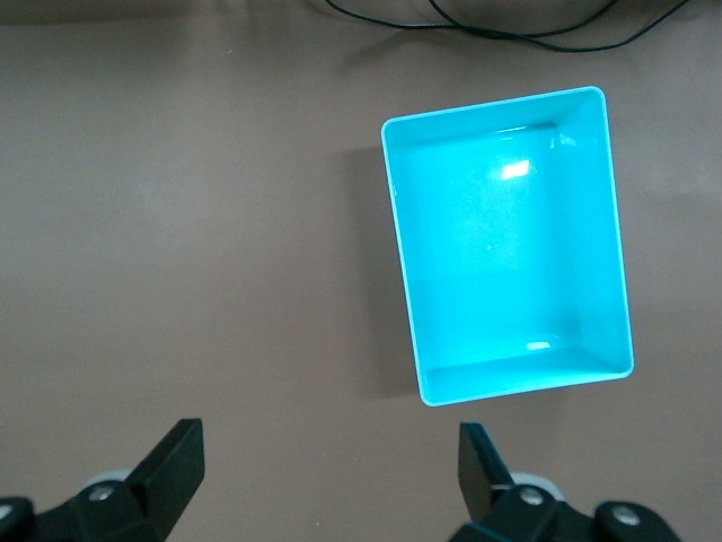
shallower of the bin near [615, 260] and the surface at [507, 61]:
The bin near [615, 260].
the surface at [243, 92] z distance from camera:
0.569 meters.
the surface at [43, 220] depth (from camera):
0.586 meters.
camera-to-surface at [633, 151] distance:
0.565 meters.
nearer the camera, the surface at [99, 513] or the surface at [192, 114]:
The surface at [99, 513].
